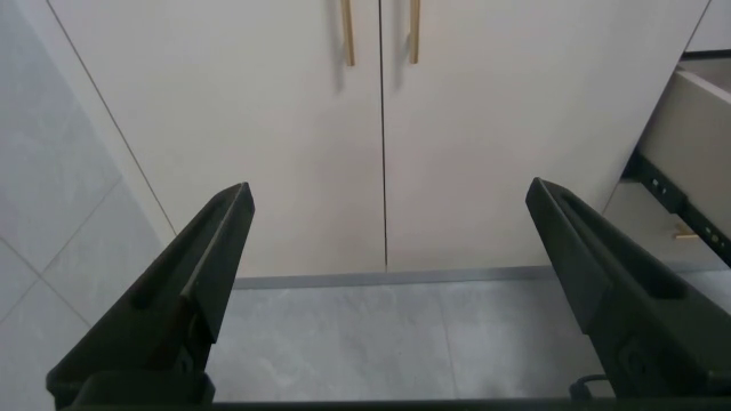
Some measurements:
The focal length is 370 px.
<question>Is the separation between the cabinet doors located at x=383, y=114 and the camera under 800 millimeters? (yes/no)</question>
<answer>yes</answer>
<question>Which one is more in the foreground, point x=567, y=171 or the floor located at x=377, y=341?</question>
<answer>point x=567, y=171</answer>
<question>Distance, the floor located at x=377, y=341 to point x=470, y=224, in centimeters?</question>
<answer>~32.8 centimeters</answer>
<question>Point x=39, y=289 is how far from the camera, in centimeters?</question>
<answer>~46.1 centimeters</answer>
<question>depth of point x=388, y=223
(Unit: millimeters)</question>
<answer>~707 millimeters</answer>
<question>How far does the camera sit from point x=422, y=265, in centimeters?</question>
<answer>~79.1 centimeters</answer>
